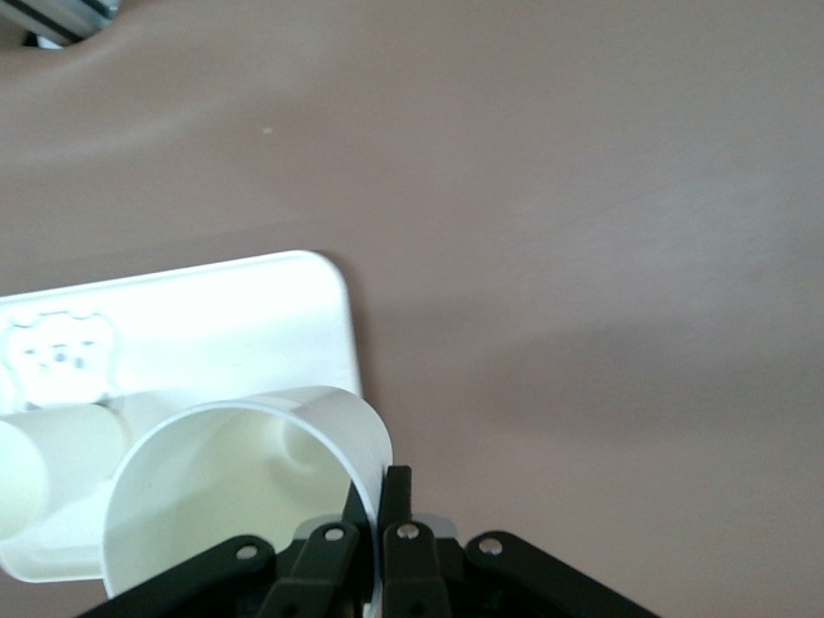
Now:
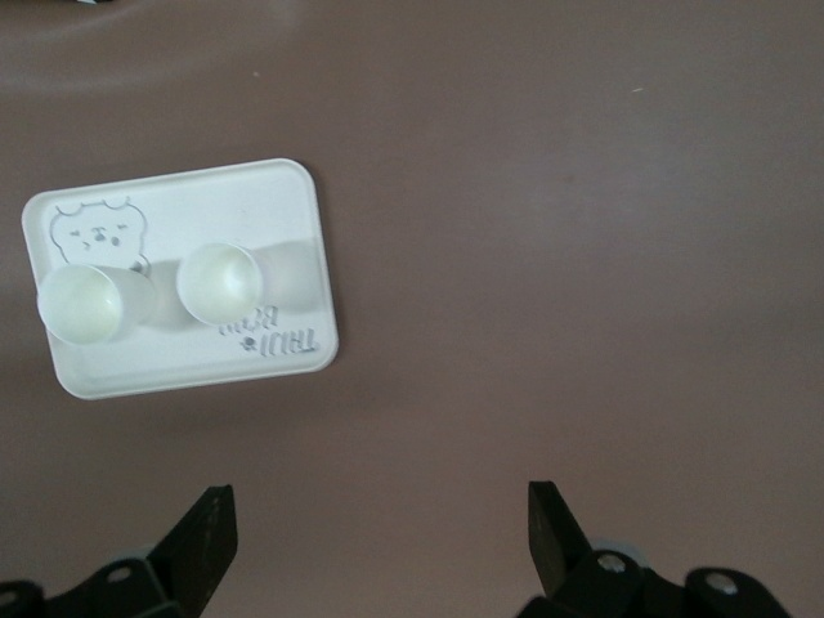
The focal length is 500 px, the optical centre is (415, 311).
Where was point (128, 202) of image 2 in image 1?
[96, 311]
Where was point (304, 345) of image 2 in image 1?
hidden
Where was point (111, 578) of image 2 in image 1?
on the gripper
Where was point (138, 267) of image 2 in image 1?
[105, 400]
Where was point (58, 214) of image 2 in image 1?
[11, 326]
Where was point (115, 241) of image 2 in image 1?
[79, 363]
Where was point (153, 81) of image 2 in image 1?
[133, 147]
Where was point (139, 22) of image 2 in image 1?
[118, 70]
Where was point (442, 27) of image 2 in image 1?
[541, 47]
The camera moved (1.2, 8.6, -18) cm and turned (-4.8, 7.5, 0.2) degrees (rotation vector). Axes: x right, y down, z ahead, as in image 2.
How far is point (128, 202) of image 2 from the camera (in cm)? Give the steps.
Same point in image 1: (96, 311)
Lens distortion: small
Without the rotation = (96, 311) rotated by (4.8, -7.5, -0.2) degrees = (-7, 268)
Shift in x = -7 - 128 = -135 px
Pixels from centre = -7 - 415 = -422 px
Depth = (focal length · move right - pixels from centre · move ahead) / shift = (500 · 1.2 - (-422) · (-18)) / (-135) = (600 - 7596) / (-135) = -6996 / (-135) = 51.8 cm
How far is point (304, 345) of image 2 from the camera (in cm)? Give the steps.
Same point in image 1: hidden, so can't triangulate
Estimated depth ≈ 53.4 cm
